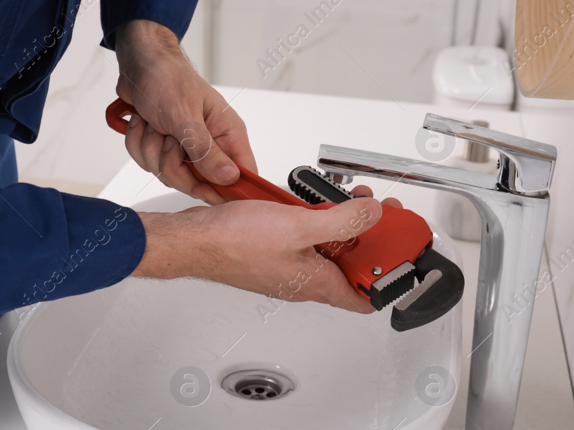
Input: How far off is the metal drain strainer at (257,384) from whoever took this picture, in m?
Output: Approximately 1.004 meters
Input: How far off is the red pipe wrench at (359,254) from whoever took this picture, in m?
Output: Approximately 0.823 meters
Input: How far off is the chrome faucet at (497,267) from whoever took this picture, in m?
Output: Approximately 0.845 meters
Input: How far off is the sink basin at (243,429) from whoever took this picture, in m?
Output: Approximately 0.928 meters
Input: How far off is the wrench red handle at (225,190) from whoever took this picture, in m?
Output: Approximately 0.955 meters
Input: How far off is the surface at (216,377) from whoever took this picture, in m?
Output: Approximately 1.002 meters
